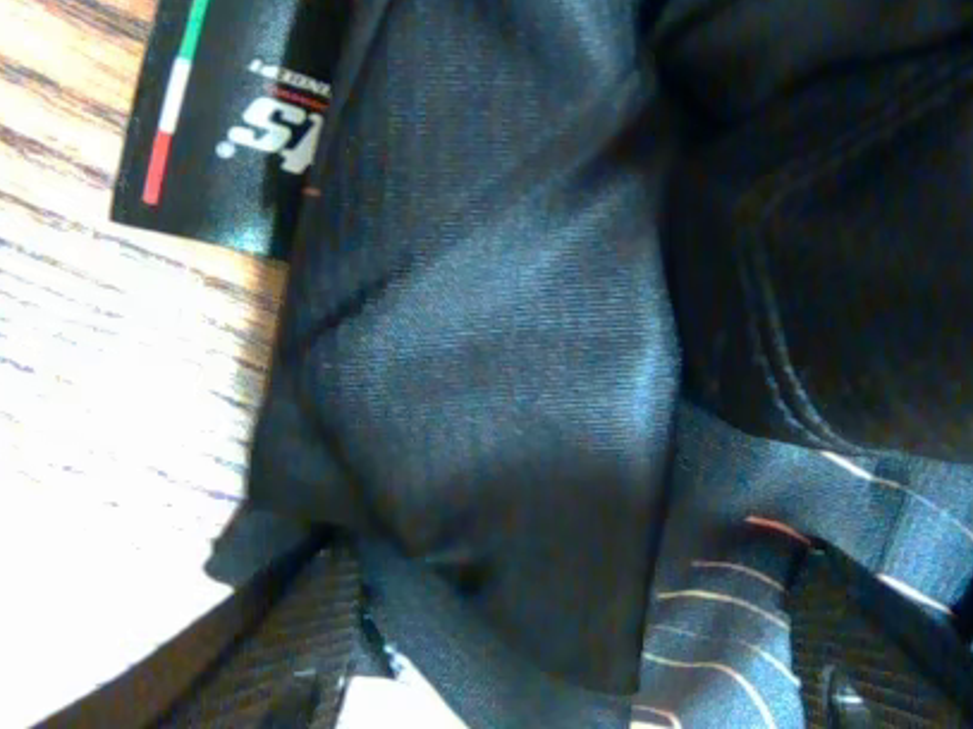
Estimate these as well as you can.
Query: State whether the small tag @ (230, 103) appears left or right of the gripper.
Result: Left
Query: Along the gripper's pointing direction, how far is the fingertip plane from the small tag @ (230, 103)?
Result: 1.3 centimetres
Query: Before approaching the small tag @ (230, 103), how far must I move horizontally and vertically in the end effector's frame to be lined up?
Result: 3.7 centimetres to the left, 5.5 centimetres up
